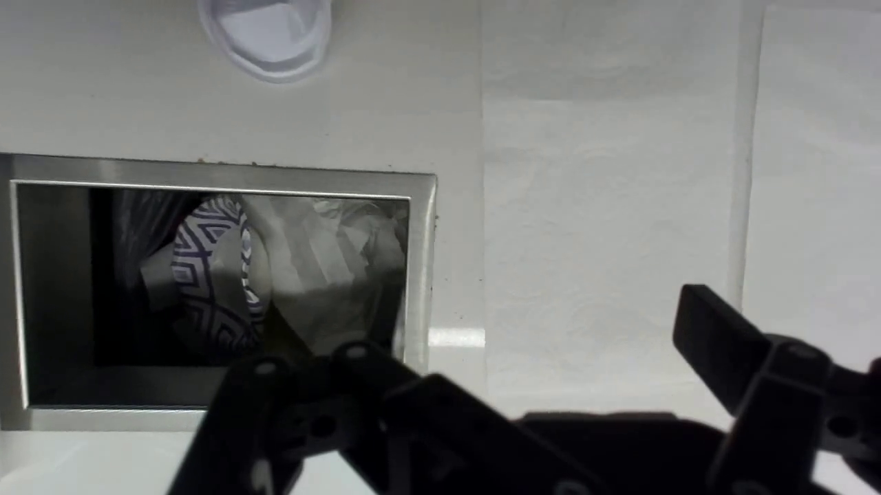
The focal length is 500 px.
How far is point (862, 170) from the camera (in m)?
0.363
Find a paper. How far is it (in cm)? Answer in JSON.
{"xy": [610, 78], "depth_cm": 34.4}
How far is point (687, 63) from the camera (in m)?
0.346
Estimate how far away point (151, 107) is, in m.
0.326
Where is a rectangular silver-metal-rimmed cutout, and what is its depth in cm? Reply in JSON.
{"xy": [50, 170], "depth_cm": 32.6}
